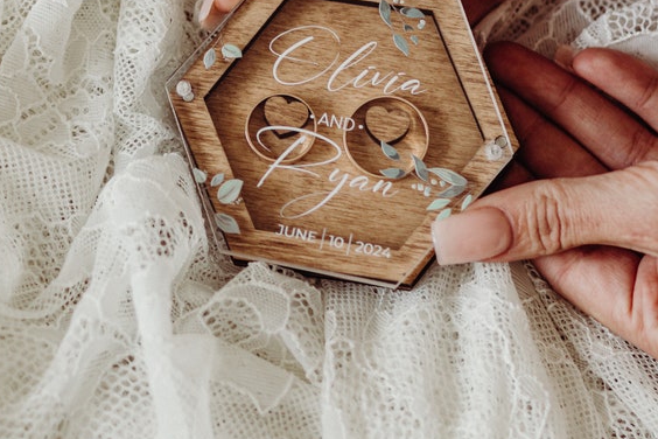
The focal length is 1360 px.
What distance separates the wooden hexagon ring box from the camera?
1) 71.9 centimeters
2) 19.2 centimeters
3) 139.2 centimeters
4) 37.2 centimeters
4) 37.2 centimeters
